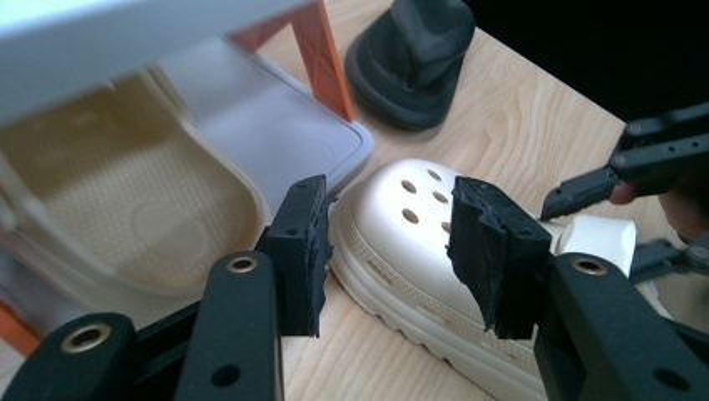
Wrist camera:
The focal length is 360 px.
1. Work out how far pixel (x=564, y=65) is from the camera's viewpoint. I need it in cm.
Its depth is about 71.0 centimeters.
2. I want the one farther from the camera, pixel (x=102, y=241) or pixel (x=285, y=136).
Pixel (x=285, y=136) is the more distant one.
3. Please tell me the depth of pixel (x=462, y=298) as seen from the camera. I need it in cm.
Approximately 18.0 centimeters.
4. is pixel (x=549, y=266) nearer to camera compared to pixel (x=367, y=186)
yep
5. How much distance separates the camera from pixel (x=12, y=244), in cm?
I'd say 14.8 centimeters.
